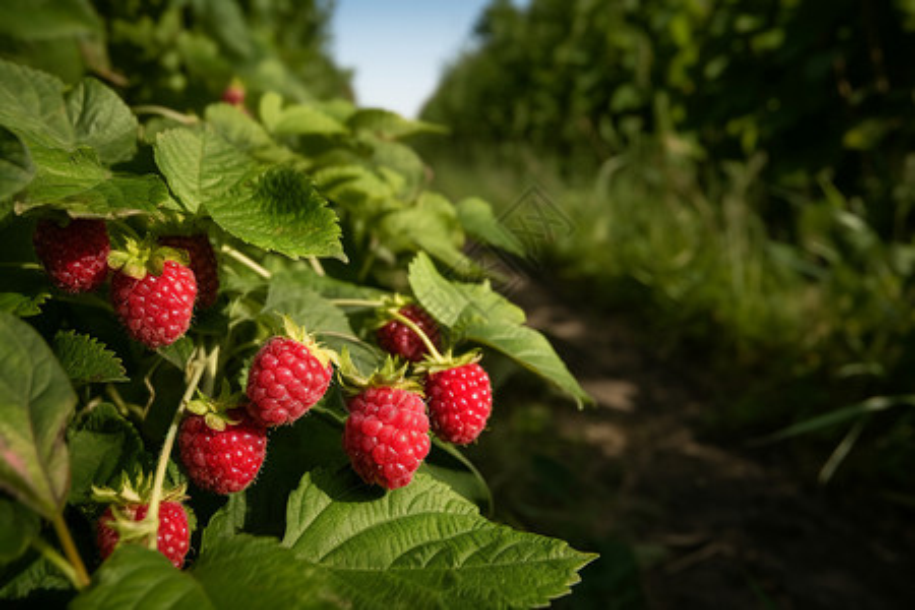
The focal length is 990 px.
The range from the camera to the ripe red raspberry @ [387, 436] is 21 cm.
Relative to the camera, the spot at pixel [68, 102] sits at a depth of 26 cm.
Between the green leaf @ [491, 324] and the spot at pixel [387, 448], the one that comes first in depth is the spot at pixel [387, 448].
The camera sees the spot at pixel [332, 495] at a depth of 22 cm.
